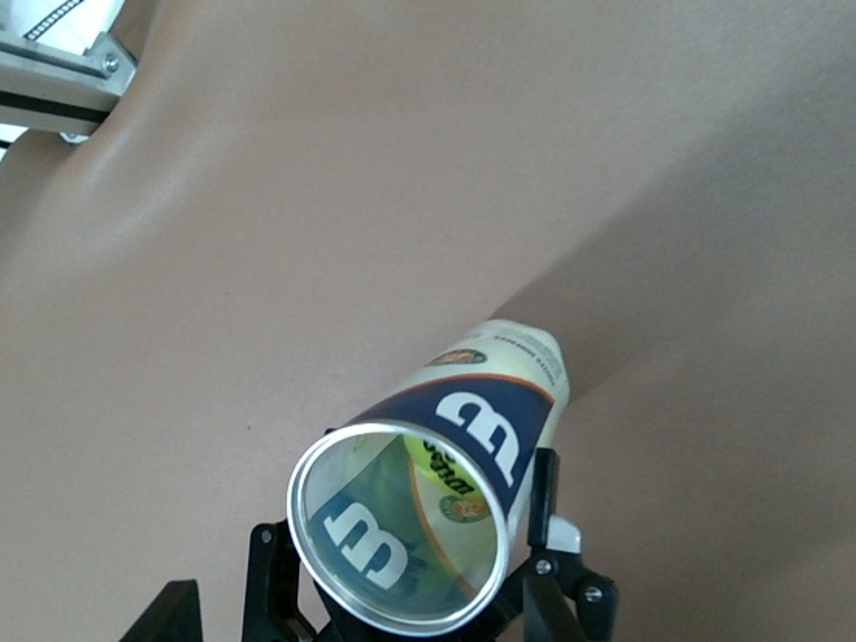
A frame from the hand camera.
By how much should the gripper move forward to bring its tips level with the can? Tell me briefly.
3 inches along the approach axis.
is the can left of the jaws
no
